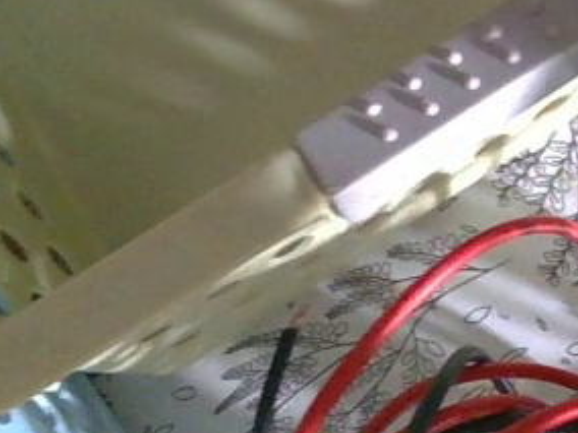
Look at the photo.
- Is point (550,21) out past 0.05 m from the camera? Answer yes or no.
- yes
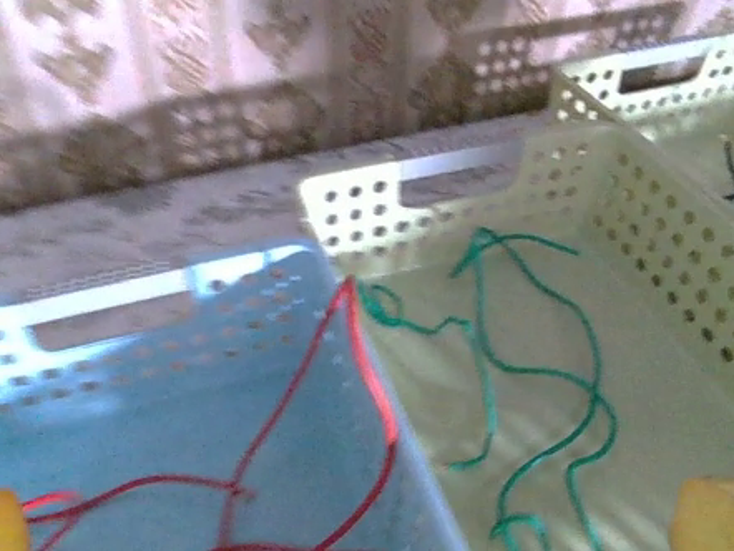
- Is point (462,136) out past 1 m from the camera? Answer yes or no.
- no
